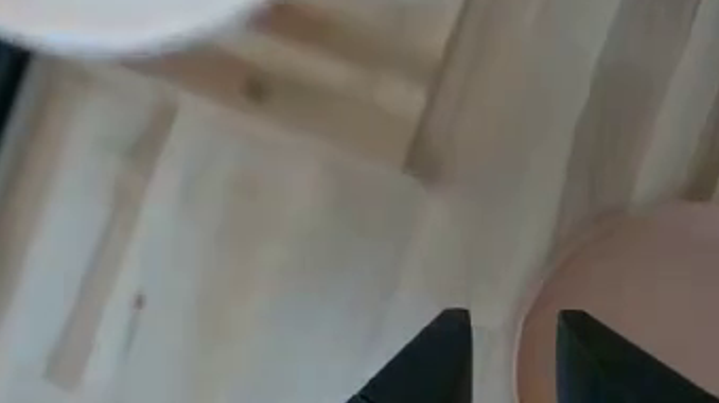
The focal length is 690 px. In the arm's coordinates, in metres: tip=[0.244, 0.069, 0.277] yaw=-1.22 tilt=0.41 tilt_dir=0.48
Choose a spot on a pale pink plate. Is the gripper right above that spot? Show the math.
Pale pink plate: at (688, 276)
Spot straight below the gripper: (507, 285)
Gap right in the picture: about 0.105 m
Gap up in the picture: about 0.004 m
Picture right, in the arm's axes = (cos(yaw), sin(yaw)) = (cos(-1.22), sin(-1.22)) = (0.344, -0.939)
Picture up, in the arm's axes = (-sin(yaw), cos(yaw)) = (0.939, 0.344)
Move = gap right * picture right + gap up * picture up = 0.105 * (0.344, -0.939) + 0.004 * (0.939, 0.344) = (0.040, -0.097) m
New position = tip + move = (0.244, 0.069) + (0.040, -0.097) = (0.284, -0.028) m
Length of the move = sqrt(0.040^2 + (-0.097)^2) = 0.105 m
Lined up (within 0.02 m)? 0.105 >= 0.02, so no
